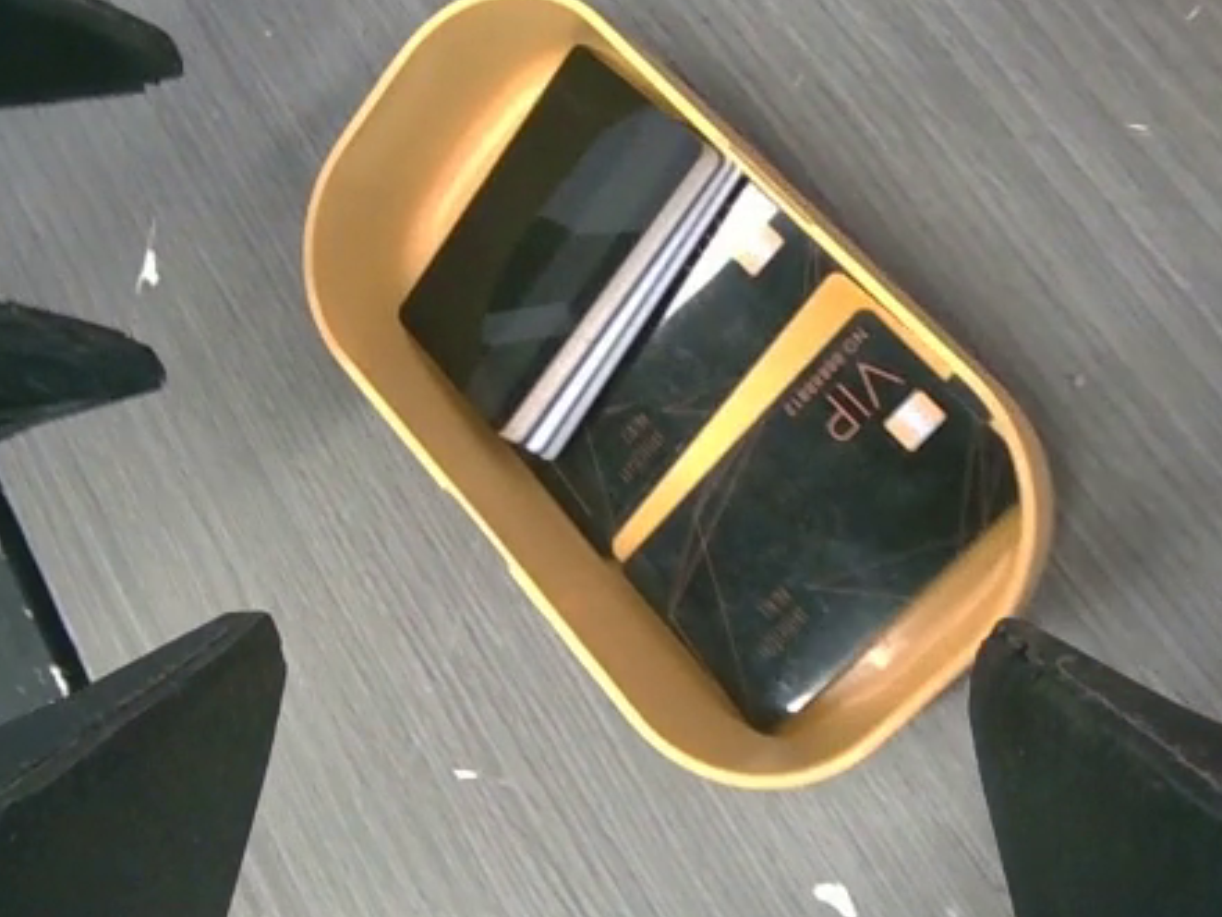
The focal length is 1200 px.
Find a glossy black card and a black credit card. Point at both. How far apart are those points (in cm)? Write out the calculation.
Glossy black card: pixel (854, 494), depth ≈ 26.2 cm
Black credit card: pixel (746, 286), depth ≈ 27.3 cm
Offset across the image ≈ 5.2 cm
Depth offset = 27.3 - 26.2 = 1.1 cm
Total distance = √(offset across the image² + depth offset²) = √(5.2² + 1.1²) = 5.3 cm
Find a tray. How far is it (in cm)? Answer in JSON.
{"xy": [461, 81], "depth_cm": 29.1}
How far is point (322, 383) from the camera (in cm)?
34.8
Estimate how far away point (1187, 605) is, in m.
0.246
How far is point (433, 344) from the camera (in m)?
0.307
